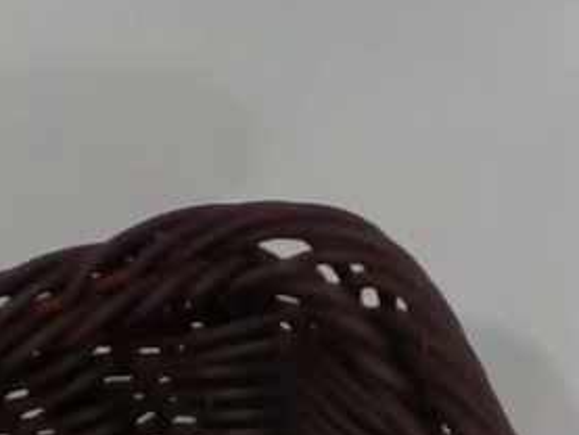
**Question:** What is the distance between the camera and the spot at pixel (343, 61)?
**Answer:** The depth is 0.403 m.

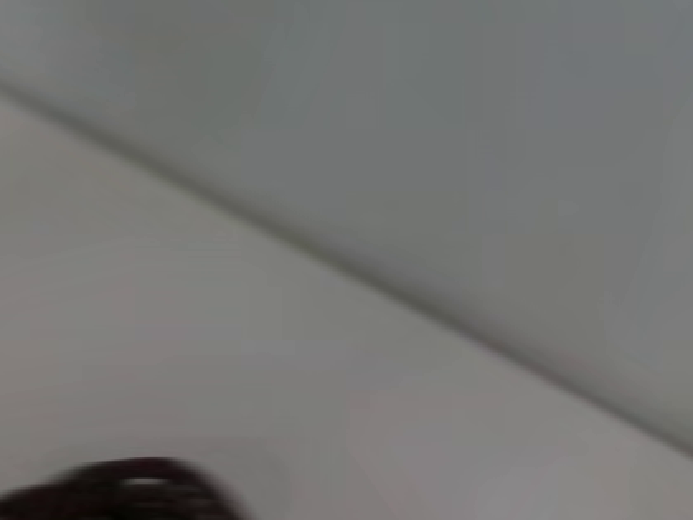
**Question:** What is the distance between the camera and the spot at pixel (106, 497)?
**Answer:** The depth is 0.390 m.

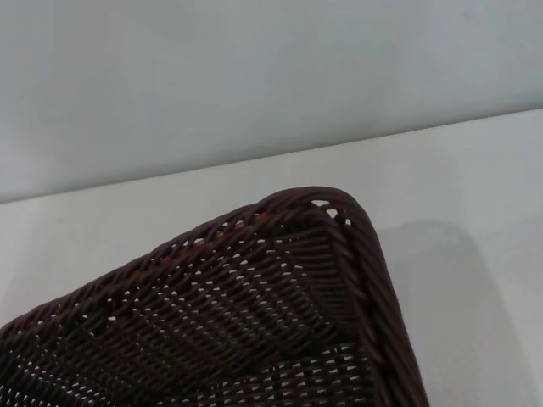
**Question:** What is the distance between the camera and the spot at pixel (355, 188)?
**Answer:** The depth is 0.429 m.

